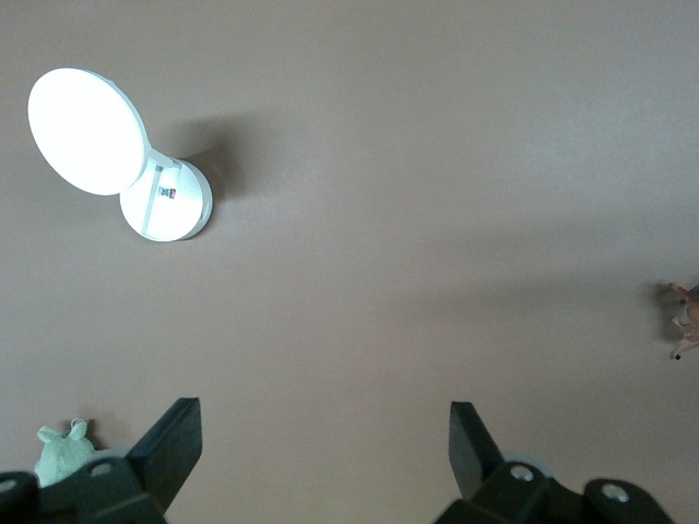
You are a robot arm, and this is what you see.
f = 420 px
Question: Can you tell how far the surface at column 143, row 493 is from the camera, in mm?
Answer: 89mm

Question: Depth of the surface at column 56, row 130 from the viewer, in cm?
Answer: 39.0cm

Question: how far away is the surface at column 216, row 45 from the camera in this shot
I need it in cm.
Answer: 58.2cm

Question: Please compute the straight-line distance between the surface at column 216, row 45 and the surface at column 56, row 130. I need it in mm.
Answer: 277mm

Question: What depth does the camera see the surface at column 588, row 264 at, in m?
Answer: 0.600m

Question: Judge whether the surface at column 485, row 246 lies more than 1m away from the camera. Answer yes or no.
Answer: No

